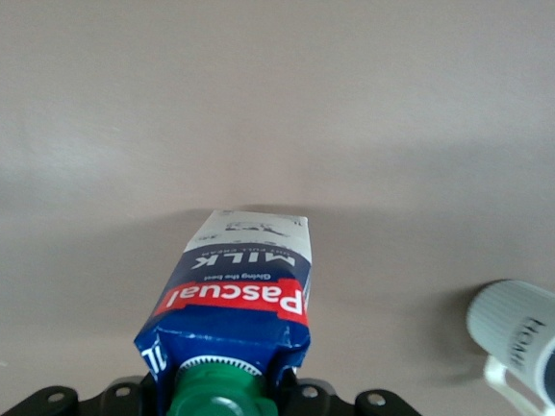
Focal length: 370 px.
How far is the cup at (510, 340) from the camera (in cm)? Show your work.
True size ≈ 11.0 cm
Endpoints: (510, 281), (510, 403)
Apparent size = 403 − 281 = 122 px
Distance = focal length × true size ÷ apparent size = 370 × 11.0 ÷ 122 = 33.4 cm
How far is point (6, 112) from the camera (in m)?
0.326
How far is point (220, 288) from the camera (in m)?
0.140
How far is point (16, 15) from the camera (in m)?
0.310
